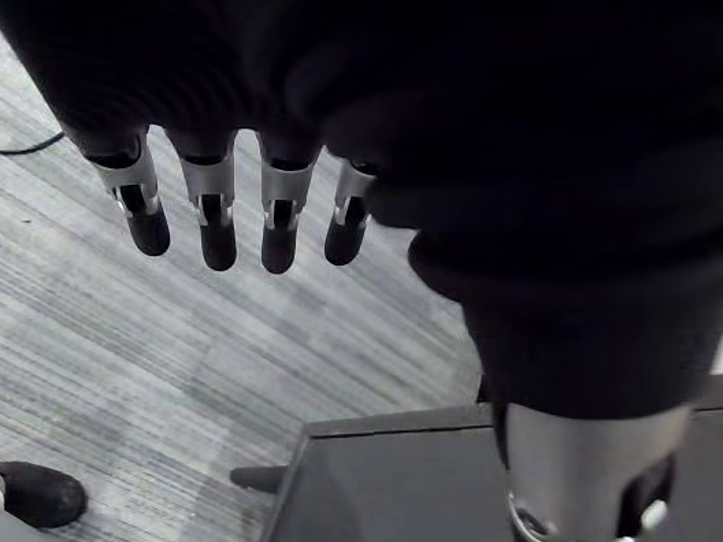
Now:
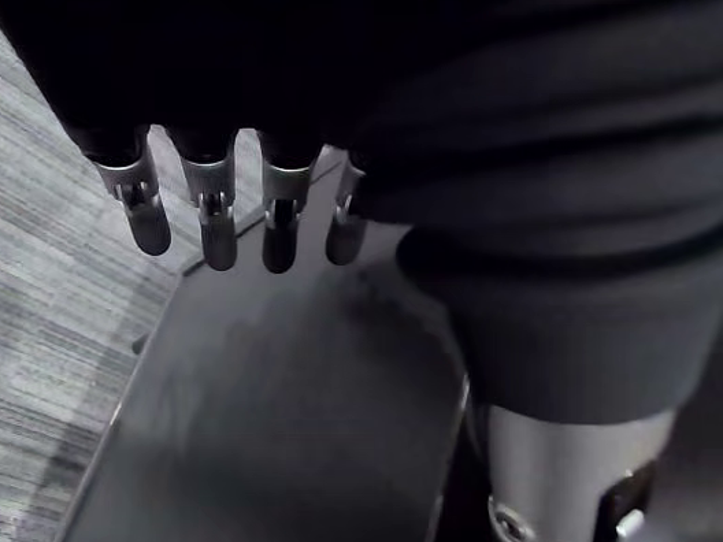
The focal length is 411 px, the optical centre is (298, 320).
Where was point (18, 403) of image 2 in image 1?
[125, 537]
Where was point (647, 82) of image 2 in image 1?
on the gripper
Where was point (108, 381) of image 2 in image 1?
[207, 512]
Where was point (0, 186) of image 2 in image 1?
[125, 330]
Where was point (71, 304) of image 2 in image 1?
[177, 436]
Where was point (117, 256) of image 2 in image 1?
[219, 387]
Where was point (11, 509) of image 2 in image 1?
out of view
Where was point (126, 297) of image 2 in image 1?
[226, 426]
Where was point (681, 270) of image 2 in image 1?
on the gripper
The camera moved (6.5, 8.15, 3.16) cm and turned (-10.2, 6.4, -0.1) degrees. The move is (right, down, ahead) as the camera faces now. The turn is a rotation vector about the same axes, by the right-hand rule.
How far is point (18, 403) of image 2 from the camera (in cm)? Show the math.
Match in image 1: (125, 537)
Lens distortion: small
With the camera's turn undone = (125, 537) rotated by (10.2, -6.4, 0.1) degrees = (83, 459)
Parallax in x = 83 - 18 = 65 px
Pixels from centre = 83 - 298 = -215 px
Depth = (focal length * move right - pixels from centre * move ahead) / parallax = (411 * 6.5 - (-215) * 3.16) / 65 = (2671.5 - (-679.4)) / 65 = 3350.9 / 65 = 51.6 cm
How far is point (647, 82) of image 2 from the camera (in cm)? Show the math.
Match in image 1: it moves with the camera, so can't triangulate
Depth ≈ 4.1 cm
